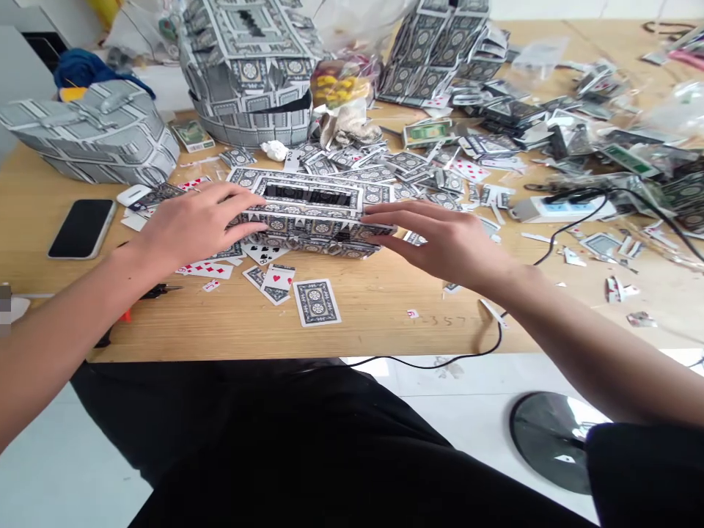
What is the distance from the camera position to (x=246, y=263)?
13.05 inches

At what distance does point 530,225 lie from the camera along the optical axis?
51.4cm

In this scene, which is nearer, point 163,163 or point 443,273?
point 443,273

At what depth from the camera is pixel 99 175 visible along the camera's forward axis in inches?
11.80

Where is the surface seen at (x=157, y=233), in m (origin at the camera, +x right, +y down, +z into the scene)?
(-0.185, -0.039, 0.178)

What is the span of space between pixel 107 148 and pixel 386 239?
432mm

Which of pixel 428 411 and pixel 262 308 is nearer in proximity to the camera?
pixel 262 308

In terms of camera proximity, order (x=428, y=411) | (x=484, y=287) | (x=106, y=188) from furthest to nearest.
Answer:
(x=428, y=411), (x=106, y=188), (x=484, y=287)

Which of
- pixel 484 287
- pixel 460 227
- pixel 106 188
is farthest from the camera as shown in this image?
pixel 106 188

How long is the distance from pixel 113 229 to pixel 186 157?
242mm

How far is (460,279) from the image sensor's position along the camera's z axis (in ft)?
0.872

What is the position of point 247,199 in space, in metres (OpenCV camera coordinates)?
(-0.109, -0.091, 0.221)

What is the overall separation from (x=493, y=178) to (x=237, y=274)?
1.780 feet

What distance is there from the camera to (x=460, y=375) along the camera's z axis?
1153 millimetres

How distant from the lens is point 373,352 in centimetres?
33.3

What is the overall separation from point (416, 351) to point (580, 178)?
55.7 cm

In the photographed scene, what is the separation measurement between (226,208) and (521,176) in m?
0.582

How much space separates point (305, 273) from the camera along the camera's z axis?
352mm

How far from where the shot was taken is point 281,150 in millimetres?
422

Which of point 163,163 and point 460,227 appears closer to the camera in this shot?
point 460,227

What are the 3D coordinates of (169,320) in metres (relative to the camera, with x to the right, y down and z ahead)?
(-0.251, 0.105, 0.262)

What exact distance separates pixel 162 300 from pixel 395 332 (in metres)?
0.341

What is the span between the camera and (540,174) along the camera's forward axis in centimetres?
58.9
